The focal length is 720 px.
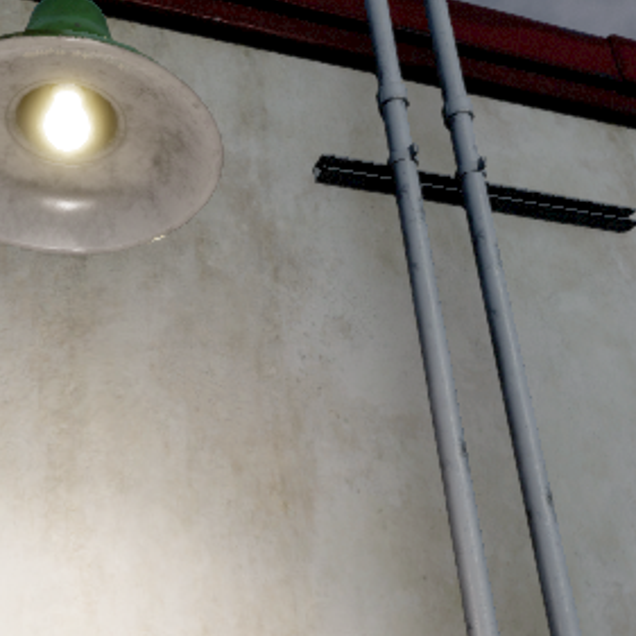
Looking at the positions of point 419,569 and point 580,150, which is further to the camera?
point 580,150

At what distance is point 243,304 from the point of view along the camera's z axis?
1.70 metres

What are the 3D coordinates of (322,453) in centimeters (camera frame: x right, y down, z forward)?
(1, 30, 161)

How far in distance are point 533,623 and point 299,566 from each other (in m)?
0.56

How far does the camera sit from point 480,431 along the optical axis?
1.83 m

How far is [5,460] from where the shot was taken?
1285 millimetres

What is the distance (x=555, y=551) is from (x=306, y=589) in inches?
21.3

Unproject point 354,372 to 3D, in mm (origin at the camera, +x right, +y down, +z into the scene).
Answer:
(75, 135, 1749)

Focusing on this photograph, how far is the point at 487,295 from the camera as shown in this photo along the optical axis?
190 cm

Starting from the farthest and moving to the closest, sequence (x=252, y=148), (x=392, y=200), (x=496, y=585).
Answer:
(x=392, y=200) → (x=252, y=148) → (x=496, y=585)

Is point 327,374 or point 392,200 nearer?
point 327,374

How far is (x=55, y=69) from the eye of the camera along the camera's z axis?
0.99 metres

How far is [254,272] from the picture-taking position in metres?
1.75

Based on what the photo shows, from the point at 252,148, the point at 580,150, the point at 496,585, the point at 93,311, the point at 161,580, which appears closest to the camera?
the point at 161,580

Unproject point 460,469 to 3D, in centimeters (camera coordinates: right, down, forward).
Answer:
(29, 33, 160)

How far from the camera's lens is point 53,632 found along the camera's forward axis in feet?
3.88

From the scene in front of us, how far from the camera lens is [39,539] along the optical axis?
125 centimetres

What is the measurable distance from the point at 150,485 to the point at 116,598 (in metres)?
0.24

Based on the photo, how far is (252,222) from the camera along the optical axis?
182cm

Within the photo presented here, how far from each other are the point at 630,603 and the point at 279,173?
133cm

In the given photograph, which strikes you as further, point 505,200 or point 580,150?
point 580,150

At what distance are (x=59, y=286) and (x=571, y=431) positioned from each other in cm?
131

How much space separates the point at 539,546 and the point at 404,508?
0.29m
